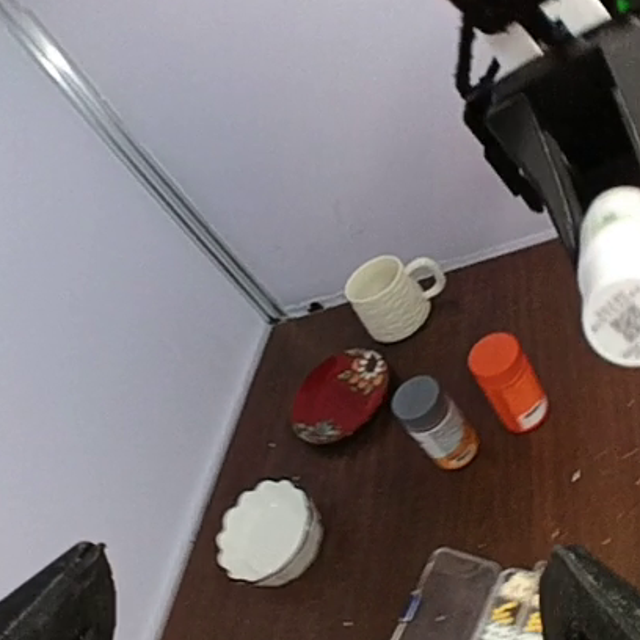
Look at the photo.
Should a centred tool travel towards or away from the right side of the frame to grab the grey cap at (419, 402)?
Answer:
towards
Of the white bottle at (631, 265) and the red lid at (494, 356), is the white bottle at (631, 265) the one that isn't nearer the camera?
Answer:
no
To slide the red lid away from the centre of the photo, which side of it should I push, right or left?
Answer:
left
